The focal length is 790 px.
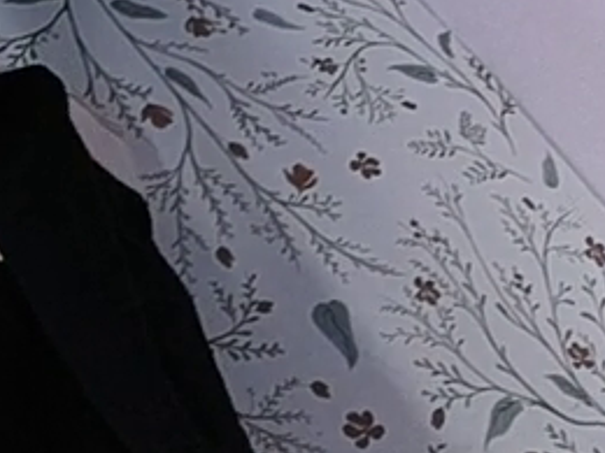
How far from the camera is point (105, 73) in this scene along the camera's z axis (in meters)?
0.370

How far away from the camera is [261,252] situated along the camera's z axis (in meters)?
0.345

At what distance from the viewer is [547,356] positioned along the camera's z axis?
372 mm

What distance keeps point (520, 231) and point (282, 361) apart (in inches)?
6.54

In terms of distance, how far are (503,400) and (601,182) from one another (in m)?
0.178

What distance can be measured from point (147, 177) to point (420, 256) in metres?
0.134

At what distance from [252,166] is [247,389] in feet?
0.376

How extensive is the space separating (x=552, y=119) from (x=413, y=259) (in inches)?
6.38

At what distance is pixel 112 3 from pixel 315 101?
4.74 inches

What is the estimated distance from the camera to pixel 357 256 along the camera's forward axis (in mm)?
364

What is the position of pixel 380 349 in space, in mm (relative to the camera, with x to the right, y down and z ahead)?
(34, 53, 339)

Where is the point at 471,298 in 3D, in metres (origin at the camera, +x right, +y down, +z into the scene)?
(0.081, 0.036, 0.376)

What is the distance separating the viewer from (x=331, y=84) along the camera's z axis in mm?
429

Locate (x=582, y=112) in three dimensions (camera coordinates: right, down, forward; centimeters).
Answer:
(17.0, -6.3, 45.5)

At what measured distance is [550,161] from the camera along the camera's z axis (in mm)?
463

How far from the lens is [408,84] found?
45.5 centimetres

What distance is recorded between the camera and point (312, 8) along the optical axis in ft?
1.524

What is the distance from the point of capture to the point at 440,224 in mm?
398
